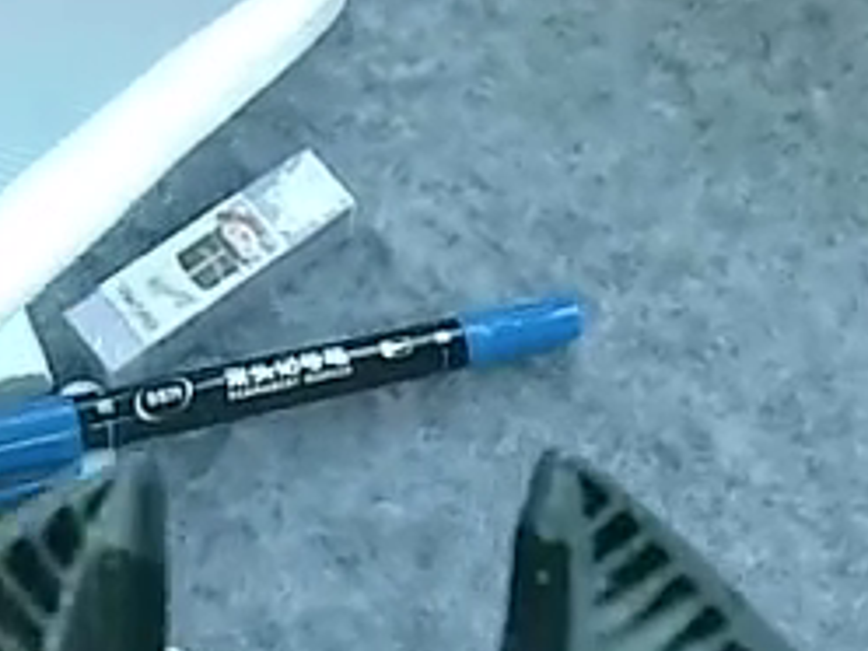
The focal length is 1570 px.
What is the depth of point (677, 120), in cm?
34.0
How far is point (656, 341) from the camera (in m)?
0.317
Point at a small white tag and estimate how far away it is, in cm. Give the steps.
Pixel: (211, 253)
Edge pixels: (74, 357), (332, 170)
Apparent size = sqrt((332 - 74)^2 + (357 - 170)^2) = 319 px
True size: about 6.3 cm
Distance from the camera = focal length * true size / apparent size = 1570 * 6.3 / 319 = 31.0 cm
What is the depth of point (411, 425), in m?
0.305
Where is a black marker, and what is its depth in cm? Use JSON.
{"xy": [330, 369], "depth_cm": 29.5}
